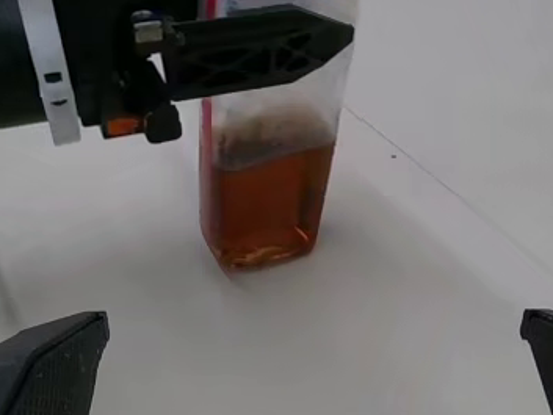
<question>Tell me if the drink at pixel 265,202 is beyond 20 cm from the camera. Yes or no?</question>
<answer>Yes</answer>
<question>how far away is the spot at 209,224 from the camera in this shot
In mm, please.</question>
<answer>Roughly 287 mm</answer>
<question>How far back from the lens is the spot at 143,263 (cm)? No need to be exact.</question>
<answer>Roughly 31 cm</answer>
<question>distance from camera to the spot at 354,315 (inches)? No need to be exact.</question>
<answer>Roughly 11 in</answer>
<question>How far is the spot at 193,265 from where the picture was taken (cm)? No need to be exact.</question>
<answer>Roughly 30 cm</answer>
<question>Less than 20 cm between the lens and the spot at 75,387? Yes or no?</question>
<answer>Yes</answer>
